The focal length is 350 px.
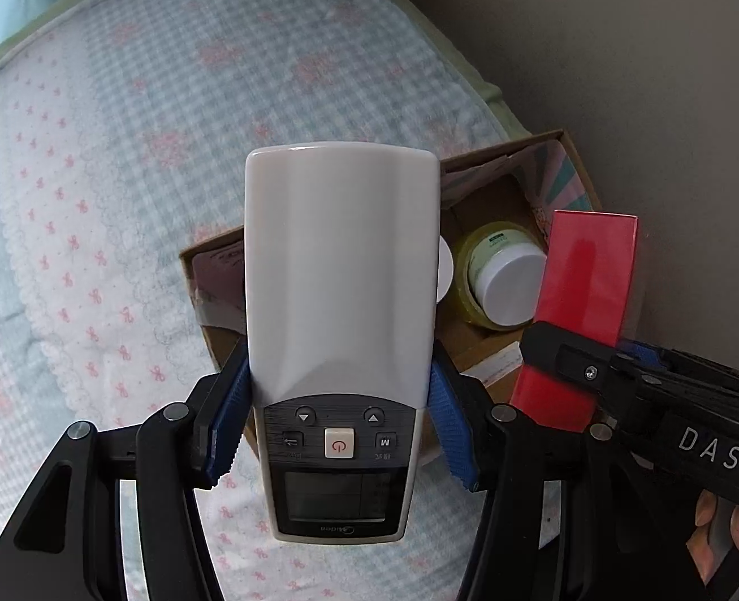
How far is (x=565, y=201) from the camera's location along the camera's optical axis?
0.276 m

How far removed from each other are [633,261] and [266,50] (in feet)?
1.236

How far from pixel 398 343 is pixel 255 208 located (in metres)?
0.056

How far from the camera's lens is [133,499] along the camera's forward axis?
0.856 ft

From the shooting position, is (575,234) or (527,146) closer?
(575,234)

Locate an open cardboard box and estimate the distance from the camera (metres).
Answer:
[576,161], 0.242 metres

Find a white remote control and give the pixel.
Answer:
[341, 274]

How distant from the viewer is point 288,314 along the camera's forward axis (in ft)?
0.317

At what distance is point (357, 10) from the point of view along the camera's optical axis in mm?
312

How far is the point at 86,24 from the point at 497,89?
0.576 m

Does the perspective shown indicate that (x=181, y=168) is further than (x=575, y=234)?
Yes

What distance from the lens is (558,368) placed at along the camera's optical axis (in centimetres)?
11.8

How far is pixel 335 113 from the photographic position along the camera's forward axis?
30.5 centimetres

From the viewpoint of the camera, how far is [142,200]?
0.877ft

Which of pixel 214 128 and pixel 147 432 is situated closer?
pixel 147 432

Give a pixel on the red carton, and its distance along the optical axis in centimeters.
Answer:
(587, 274), 11.8 centimeters

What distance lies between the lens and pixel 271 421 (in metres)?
0.104

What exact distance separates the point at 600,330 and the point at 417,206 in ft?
0.300

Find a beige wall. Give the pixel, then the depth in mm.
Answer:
[596, 25], 277 mm

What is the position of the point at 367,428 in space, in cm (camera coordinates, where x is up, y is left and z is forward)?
(-4.0, 0.0, 10.6)

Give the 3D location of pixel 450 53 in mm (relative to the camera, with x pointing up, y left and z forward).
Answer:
(304, -110, 351)
